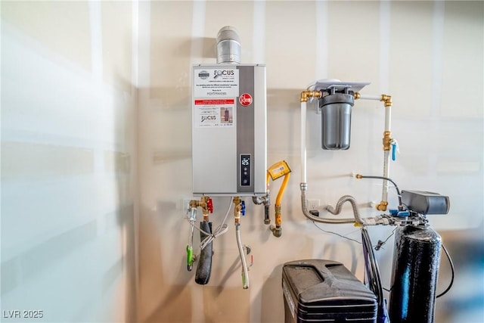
Straight-line distance, the plastic tubing seen at (242, 258) to the hose connection fitting seen at (277, 223) (mm)? 242 millimetres
Estimate the camera's range to the exhaust vent pipe seen at (228, 45). Answer in mm. 1035 millimetres
Depth estimate for the white pvc pipe seen at (385, 152), please. Answer in mm. 1169 millimetres
How far into the scene is the hose connection fitting seen at (277, 223), counting from the camera (mm)? 1160 millimetres
Let me know the depth of the plastic tubing seen at (242, 258). Answer in mm. 1068 millimetres
At what distance from the camera does the gas supply line appear (mm)? 1114 millimetres
Need the farther of the spot at pixel (243, 101) and the spot at pixel (403, 141) from the camera. The spot at pixel (403, 141)
Range to the spot at pixel (181, 49) (mm)? 1200 millimetres
